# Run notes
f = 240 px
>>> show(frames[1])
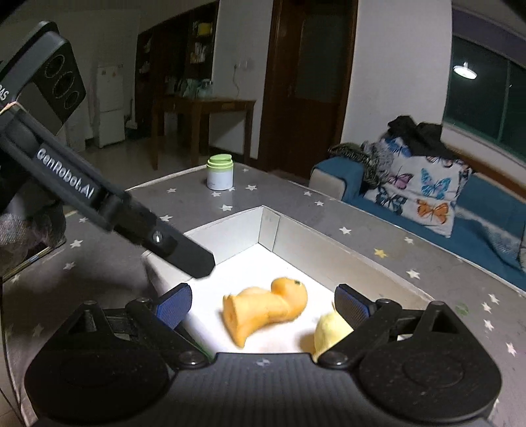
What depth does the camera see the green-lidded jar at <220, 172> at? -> 54.3 cm
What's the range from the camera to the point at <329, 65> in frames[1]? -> 187.5 cm
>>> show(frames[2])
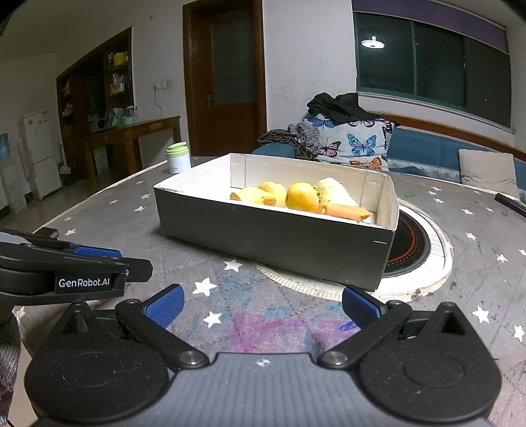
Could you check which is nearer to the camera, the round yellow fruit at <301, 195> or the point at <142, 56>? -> the round yellow fruit at <301, 195>
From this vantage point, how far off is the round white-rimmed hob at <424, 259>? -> 26.4 cm
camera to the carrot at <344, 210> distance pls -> 24.8 cm
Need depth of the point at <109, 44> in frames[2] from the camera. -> 207.6 cm
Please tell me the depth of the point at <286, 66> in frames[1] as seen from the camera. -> 206.9 cm
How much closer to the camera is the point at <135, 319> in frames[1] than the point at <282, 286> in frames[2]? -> 16.3 cm
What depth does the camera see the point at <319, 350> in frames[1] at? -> 20.3 cm
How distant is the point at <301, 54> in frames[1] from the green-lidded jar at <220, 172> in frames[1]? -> 223.9 cm
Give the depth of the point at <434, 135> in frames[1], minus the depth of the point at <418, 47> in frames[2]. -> -42.1 cm
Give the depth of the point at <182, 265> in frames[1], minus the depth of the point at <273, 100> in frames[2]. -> -184.4 cm
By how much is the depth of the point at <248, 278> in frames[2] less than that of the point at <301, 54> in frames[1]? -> 174.9 cm
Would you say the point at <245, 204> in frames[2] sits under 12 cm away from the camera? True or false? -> false
